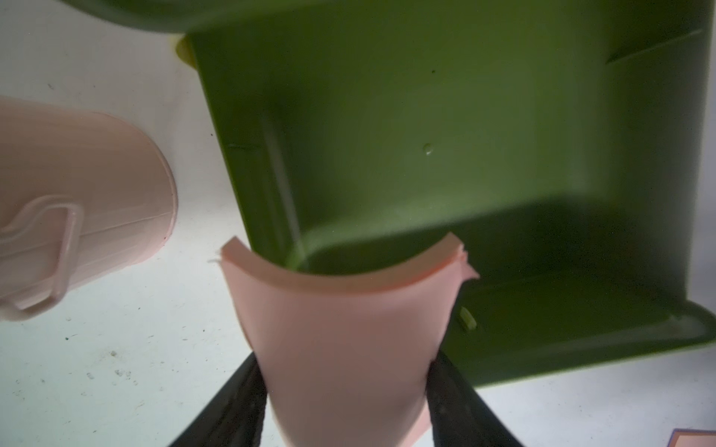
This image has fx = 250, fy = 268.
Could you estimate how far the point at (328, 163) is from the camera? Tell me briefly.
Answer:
It's 14.7 cm away.
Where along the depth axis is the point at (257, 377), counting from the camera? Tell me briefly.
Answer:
7.7 cm, roughly.
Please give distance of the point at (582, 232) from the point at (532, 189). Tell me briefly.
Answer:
approx 4.3 cm
